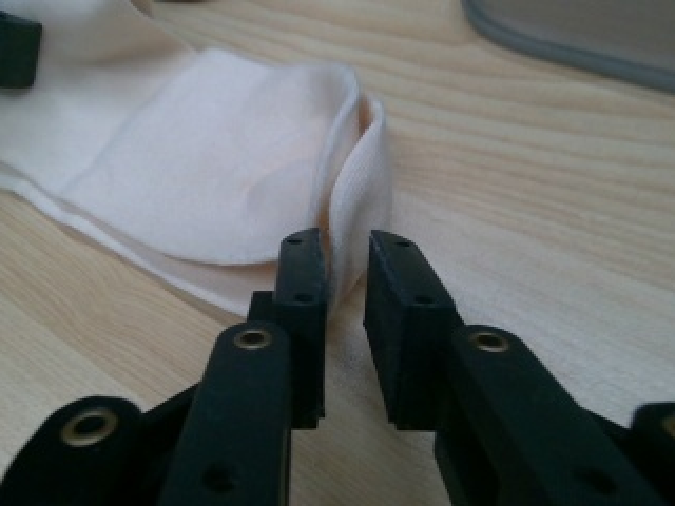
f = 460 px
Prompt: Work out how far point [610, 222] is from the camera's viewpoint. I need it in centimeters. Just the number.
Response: 13.3

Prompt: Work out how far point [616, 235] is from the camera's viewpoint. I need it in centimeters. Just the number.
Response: 13.0

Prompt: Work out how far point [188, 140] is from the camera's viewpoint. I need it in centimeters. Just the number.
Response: 14.3

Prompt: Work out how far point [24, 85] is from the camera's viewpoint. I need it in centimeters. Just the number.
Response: 14.2

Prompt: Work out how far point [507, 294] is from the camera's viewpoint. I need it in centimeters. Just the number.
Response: 12.4

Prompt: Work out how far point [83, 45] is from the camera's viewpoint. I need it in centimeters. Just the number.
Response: 14.6

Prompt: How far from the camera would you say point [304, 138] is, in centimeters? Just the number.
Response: 12.7

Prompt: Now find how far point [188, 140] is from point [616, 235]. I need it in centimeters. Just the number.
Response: 12.8

